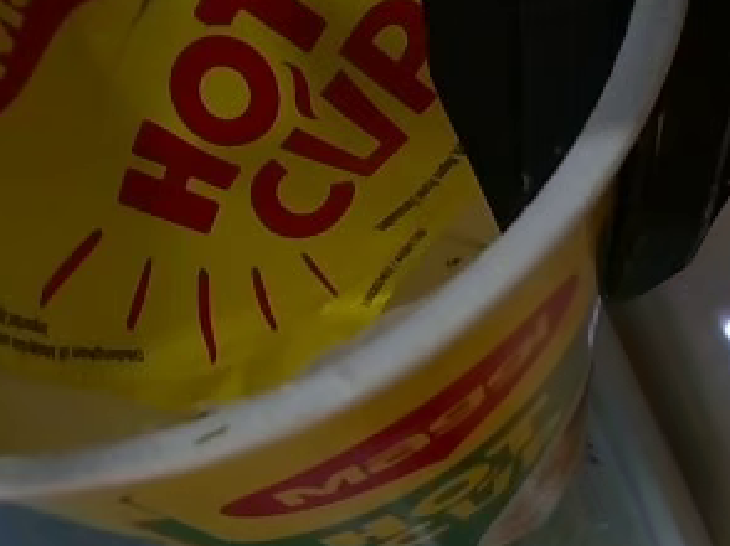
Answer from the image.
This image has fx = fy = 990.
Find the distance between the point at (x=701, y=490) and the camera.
601 mm
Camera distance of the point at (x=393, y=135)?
118 mm
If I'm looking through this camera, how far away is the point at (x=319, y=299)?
118 mm
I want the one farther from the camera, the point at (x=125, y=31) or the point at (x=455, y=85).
the point at (x=125, y=31)
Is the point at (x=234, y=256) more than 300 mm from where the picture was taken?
no
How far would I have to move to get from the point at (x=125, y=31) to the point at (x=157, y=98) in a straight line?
7 mm
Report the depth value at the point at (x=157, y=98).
118 mm
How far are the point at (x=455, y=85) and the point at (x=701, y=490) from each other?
584 mm
